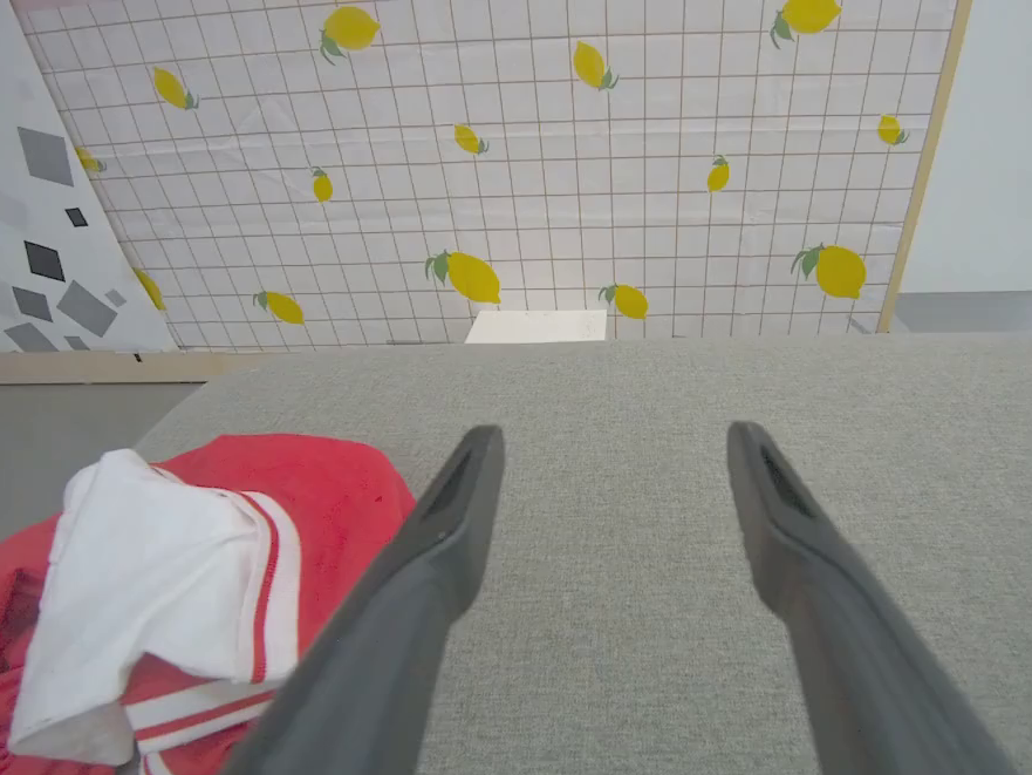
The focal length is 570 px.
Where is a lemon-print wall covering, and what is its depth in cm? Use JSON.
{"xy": [389, 165], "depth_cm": 83.3}
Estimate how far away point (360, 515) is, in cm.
22.5
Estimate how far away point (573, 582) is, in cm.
25.2
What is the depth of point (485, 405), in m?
0.37
